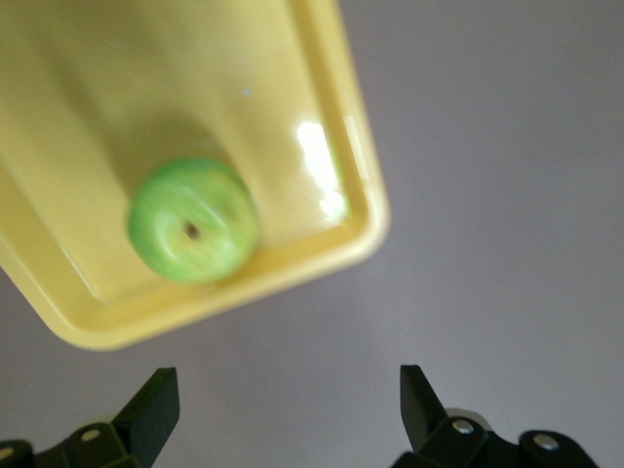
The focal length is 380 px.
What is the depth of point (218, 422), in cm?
36.5
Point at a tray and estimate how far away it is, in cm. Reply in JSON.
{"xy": [343, 147], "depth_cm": 26.7}
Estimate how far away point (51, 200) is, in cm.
26.4
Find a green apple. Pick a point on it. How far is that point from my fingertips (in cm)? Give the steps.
Where the fingertips would meet: pixel (289, 372), depth: about 16.4 cm
Green apple: pixel (193, 221), depth: about 21.6 cm
Forward = object depth - fingertip depth = 21.6 - 16.4 = 5.2 cm
Right of the fingertips: about -5.8 cm
Down from the fingertips: about -6.8 cm
Straight-line distance = sqrt(forward^2 + right^2 + down^2) = sqrt(5.2^2 + (-5.8)^2 + (-6.8)^2) = 10.3 cm
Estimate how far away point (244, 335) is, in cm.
33.2
